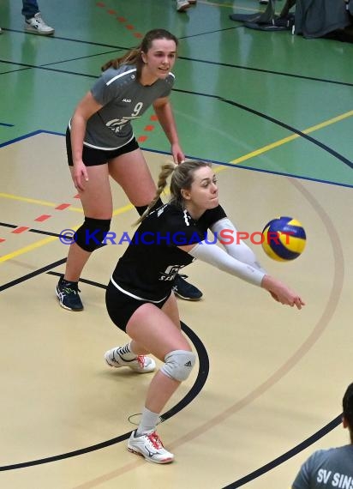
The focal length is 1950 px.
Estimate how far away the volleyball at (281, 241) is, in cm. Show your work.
Endpoints: (284, 216), (284, 261)
Physical span ≈ 21.8 cm
Span in the image = 261 - 216 = 45 px
Depth = focal length · physical span / span in the image = 1950 · 21.8 / 45 = 944.7 cm
